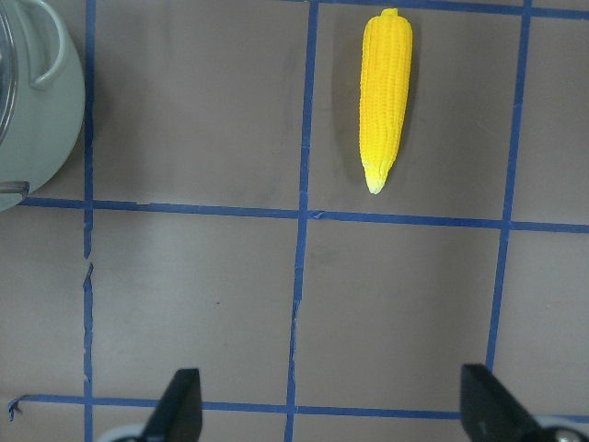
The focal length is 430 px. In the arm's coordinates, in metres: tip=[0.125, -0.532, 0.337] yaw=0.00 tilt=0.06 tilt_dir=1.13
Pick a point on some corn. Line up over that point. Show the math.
Corn: at (387, 41)
Going straight down, the gripper lands at: (302, 257)
Offset right in the picture ≈ 0.089 m
Offset up in the picture ≈ 0.223 m
Picture right, in the arm's axes = (cos(yaw), sin(yaw)) = (cos(0.00), sin(0.00)) = (1.000, 0.000)
Picture up, in the arm's axes = (-sin(yaw), cos(yaw)) = (0.000, 1.000)
Move = offset right × picture right + offset up × picture up = 0.089 × (1.000, 0.000) + 0.223 × (0.000, 1.000) = (0.089, 0.223) m
Goal = tip + move = (0.125, -0.532) + (0.089, 0.223) = (0.214, -0.309) m
Distance to move = √(0.089² + 0.223²) = 0.240 m
Lined up already (within 0.02 m)? 0.240 ≥ 0.02, so no
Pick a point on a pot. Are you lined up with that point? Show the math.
Pot: at (41, 78)
Going straight down, the gripper lands at: (302, 257)
Offset right in the picture ≈ -0.214 m
Offset up in the picture ≈ 0.170 m
Picture right, in the arm's axes = (cos(yaw), sin(yaw)) = (cos(0.00), sin(0.00)) = (1.000, 0.000)
Picture up, in the arm's axes = (-sin(yaw), cos(yaw)) = (0.000, 1.000)
Move = offset right × picture right + offset up × picture up = -0.214 × (1.000, 0.000) + 0.170 × (0.000, 1.000) = (-0.214, 0.170) m
Goal = tip + move = (0.125, -0.532) + (-0.214, 0.170) = (-0.089, -0.362) m
Distance to move = √((-0.214)² + 0.170²) = 0.273 m
Lined up (within 0.02 m)? 0.273 ≥ 0.02, so no
